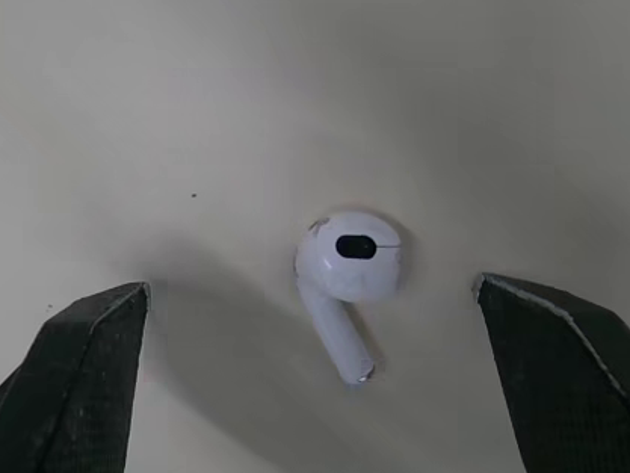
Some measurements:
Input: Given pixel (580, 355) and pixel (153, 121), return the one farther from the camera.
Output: pixel (153, 121)
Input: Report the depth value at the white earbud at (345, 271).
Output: about 98 mm
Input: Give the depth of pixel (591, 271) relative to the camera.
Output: about 104 mm
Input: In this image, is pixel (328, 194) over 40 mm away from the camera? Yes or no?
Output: yes
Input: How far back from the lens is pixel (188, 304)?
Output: about 104 mm
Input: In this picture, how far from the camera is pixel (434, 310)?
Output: about 105 mm
